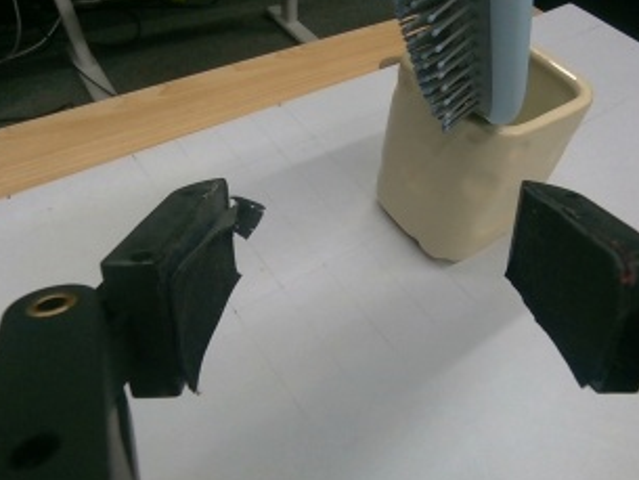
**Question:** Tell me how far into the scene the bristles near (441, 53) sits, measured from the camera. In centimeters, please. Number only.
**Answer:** 15.9

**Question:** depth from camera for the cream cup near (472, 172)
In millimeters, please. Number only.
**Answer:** 218

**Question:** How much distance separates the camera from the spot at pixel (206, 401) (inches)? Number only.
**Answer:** 9.0

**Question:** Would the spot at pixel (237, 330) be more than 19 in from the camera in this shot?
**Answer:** no

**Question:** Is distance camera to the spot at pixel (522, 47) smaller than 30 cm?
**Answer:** yes

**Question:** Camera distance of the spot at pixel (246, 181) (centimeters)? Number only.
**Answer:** 32.2

